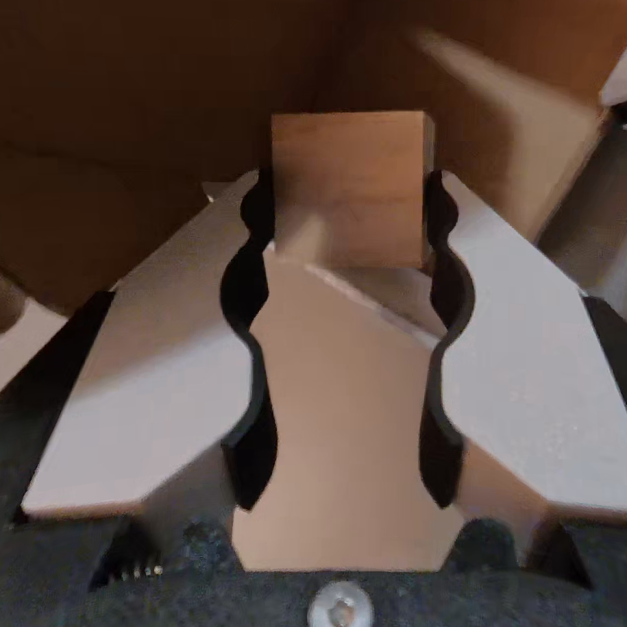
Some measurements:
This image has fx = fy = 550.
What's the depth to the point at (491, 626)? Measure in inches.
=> 2.1 inches
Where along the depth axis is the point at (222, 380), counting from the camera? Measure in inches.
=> 3.2 inches
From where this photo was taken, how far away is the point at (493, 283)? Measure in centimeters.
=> 9.5 centimeters
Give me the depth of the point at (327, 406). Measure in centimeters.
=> 23.3 centimeters
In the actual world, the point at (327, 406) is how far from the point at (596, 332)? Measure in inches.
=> 6.1 inches
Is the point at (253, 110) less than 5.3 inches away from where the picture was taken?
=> nope
